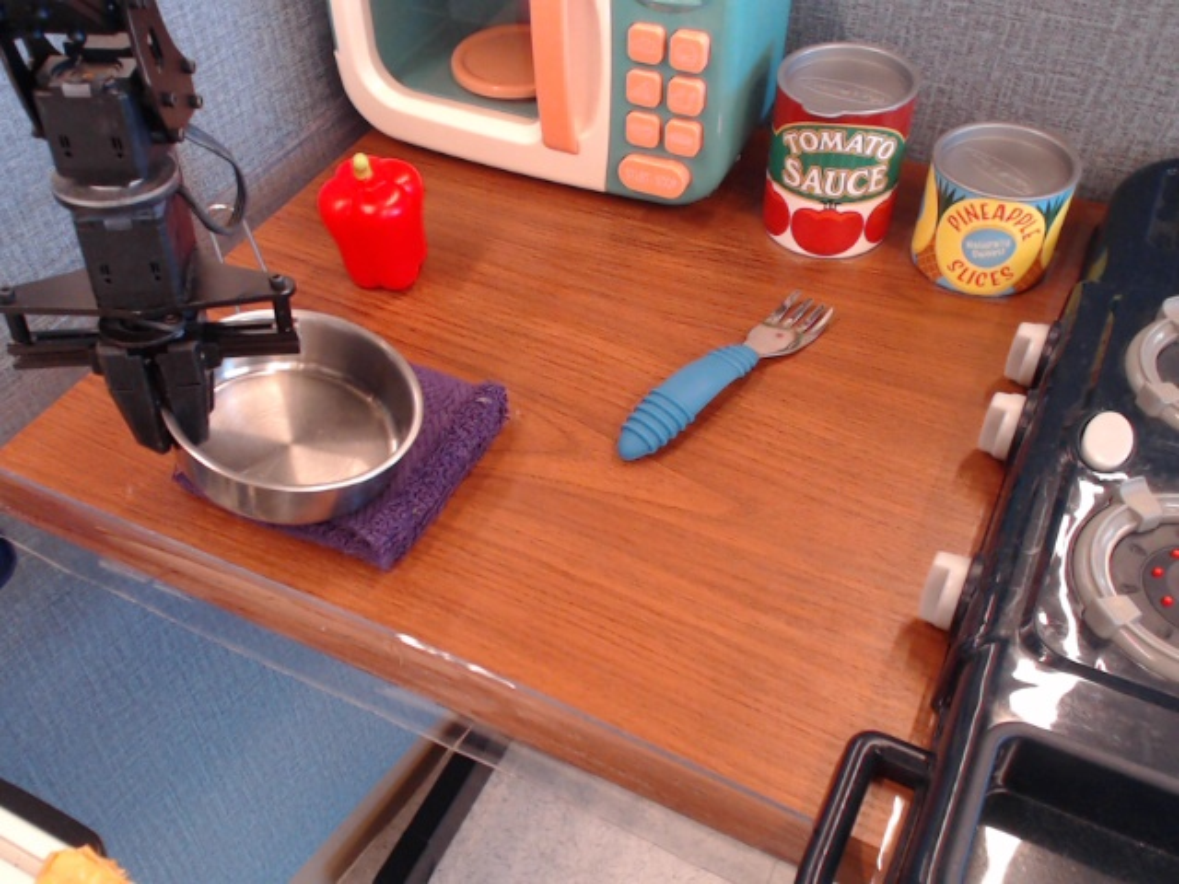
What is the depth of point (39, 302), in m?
0.388
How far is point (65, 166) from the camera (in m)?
0.355
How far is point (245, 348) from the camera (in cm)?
41.4
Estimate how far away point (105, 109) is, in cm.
34.3
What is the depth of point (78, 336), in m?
0.404
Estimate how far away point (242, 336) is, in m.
0.410
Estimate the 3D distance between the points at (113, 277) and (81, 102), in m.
0.062
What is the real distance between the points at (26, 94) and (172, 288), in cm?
7.4
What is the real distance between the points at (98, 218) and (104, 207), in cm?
1.3
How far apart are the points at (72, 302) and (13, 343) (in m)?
0.031
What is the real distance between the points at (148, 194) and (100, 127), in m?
0.024
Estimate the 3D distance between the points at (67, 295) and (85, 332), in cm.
1.8
